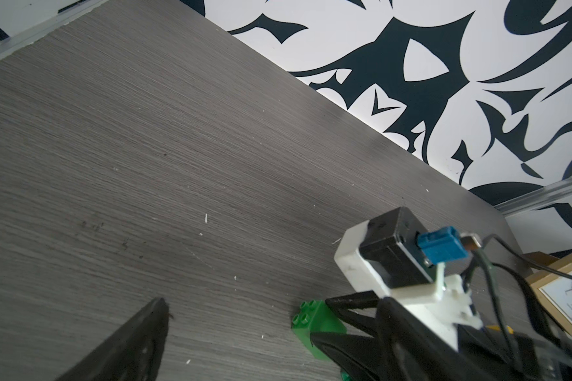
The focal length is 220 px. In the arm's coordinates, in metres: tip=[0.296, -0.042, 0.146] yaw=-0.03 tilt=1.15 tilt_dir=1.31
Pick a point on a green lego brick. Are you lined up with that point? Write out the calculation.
Green lego brick: pixel (315, 319)
Where the gripper would land if lowered vertically: (199, 334)
Offset right in the picture ~ 0.101 m
Offset up in the picture ~ 0.012 m
Picture right, in the arm's axes = (cos(yaw), sin(yaw)) = (cos(-0.03), sin(-0.03)) = (1.000, -0.030)
Picture up, in the arm's axes = (-sin(yaw), cos(yaw)) = (0.030, 1.000)
Move = offset right * picture right + offset up * picture up = 0.101 * (1.000, -0.030) + 0.012 * (0.030, 1.000) = (0.101, 0.009) m
Goal = tip + move = (0.296, -0.042) + (0.101, 0.009) = (0.397, -0.033) m
Length of the move = sqrt(0.101**2 + 0.009**2) = 0.101 m
Lined up (within 0.02 m)? 0.101 >= 0.02, so no
